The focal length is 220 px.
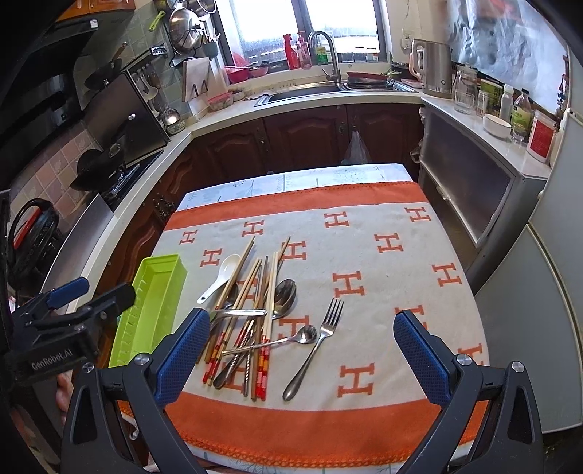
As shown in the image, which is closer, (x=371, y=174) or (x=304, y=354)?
(x=304, y=354)

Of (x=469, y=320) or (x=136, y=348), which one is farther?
(x=136, y=348)

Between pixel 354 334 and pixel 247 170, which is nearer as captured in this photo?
pixel 354 334

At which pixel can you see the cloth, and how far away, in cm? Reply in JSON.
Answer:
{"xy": [382, 262], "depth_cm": 36.4}

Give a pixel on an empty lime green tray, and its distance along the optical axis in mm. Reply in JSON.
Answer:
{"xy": [153, 303], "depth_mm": 390}

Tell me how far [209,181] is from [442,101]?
1202 millimetres

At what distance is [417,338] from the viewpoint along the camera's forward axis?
0.284ft

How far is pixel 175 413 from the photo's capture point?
0.24 m

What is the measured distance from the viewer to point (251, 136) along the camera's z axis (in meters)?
0.91

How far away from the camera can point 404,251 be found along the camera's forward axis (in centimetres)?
37.0

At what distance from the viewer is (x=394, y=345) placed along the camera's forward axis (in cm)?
27.4

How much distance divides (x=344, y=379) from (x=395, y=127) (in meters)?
1.04

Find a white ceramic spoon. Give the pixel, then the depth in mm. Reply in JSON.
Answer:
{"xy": [220, 277], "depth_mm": 394}

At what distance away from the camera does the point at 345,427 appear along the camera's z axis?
21.5 cm

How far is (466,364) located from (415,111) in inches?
43.32

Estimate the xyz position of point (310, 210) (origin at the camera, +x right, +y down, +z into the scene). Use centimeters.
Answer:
(1.9, -8.6, 47.7)

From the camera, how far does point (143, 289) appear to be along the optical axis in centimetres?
39.6

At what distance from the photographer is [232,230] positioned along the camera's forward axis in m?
0.48

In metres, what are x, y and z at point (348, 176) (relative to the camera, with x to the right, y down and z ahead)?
(0.120, -0.191, 0.546)

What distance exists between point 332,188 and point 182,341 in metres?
0.49

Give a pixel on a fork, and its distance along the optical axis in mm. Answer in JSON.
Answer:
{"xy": [316, 347], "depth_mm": 293}

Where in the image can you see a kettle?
(435, 69)
